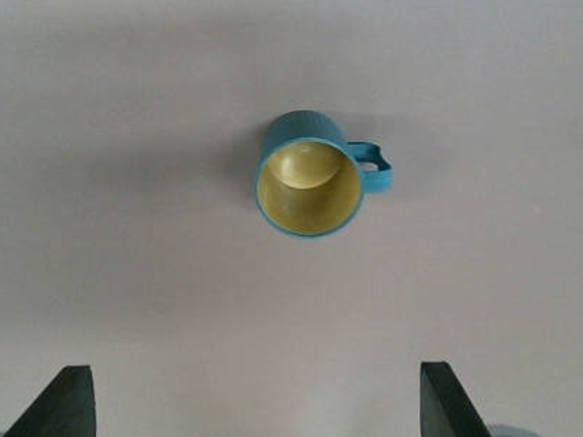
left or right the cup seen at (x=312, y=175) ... right
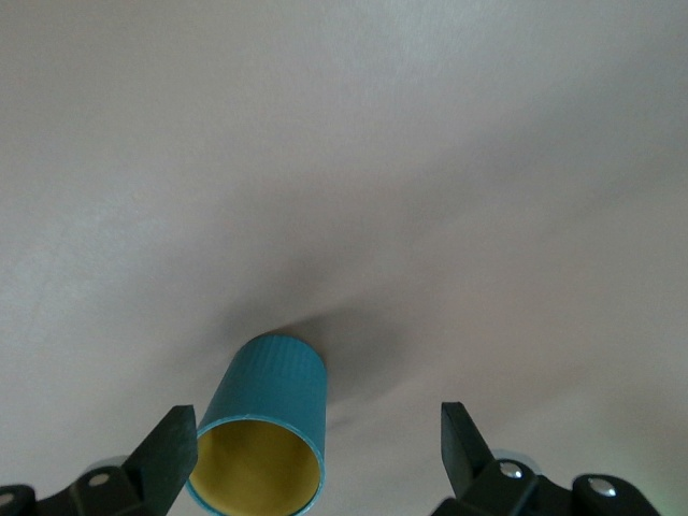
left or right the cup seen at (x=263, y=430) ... left
